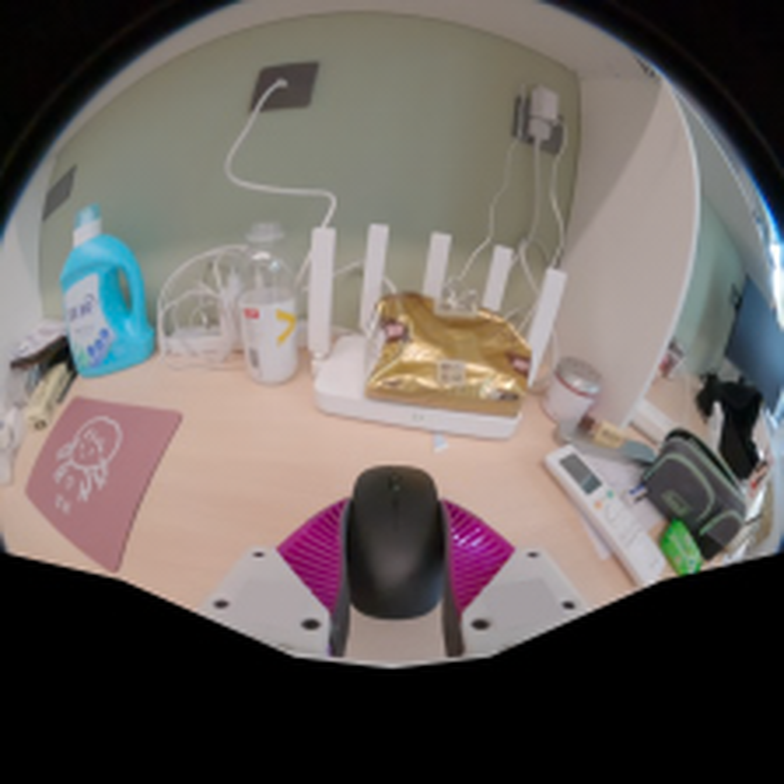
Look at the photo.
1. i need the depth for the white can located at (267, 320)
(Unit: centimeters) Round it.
30 centimeters
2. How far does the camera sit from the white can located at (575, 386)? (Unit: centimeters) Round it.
32 centimeters
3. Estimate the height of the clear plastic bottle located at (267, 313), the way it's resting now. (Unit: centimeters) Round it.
18 centimeters
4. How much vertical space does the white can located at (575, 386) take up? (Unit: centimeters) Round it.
7 centimeters
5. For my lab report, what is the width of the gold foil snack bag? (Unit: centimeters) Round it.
9 centimeters
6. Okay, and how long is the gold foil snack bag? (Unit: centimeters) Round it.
16 centimeters
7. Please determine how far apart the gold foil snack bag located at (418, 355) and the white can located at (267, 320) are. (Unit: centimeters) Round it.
16 centimeters
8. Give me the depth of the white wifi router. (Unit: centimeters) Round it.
34 centimeters
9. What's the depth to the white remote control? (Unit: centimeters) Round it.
23 centimeters
